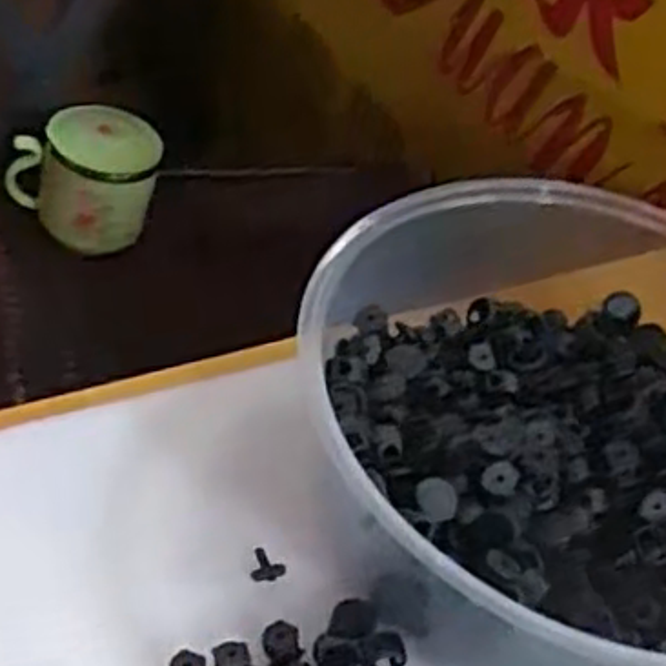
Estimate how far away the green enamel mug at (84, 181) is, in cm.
89.8
